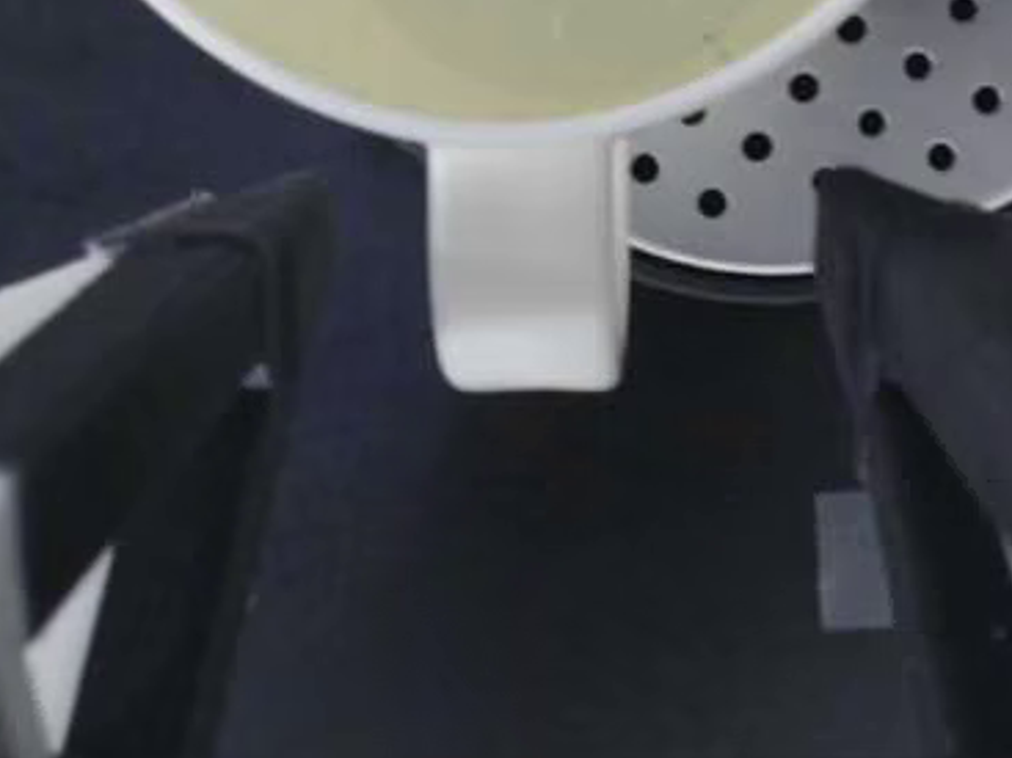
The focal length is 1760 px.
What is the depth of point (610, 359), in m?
0.17
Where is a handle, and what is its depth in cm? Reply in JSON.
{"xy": [528, 235], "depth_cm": 16.0}
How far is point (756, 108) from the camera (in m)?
0.22
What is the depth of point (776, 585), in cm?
24.5
